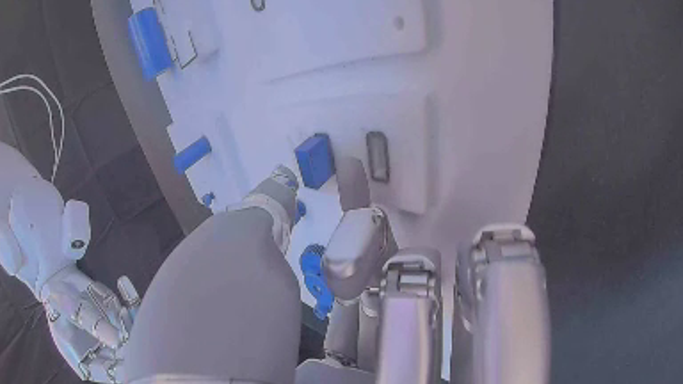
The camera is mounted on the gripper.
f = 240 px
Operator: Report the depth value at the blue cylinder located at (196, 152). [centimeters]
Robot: Looking through the camera, the blue cylinder located at (196, 152) is about 21.7 cm away.
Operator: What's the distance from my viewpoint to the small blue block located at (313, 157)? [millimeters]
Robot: Seen from the camera, the small blue block located at (313, 157) lies at a depth of 131 mm.
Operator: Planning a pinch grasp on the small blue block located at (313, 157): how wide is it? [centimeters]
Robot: The span of the small blue block located at (313, 157) from edge to edge is 1.9 cm.
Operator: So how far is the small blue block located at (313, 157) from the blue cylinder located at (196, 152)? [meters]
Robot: Between the small blue block located at (313, 157) and the blue cylinder located at (196, 152), the distance is 0.147 m.
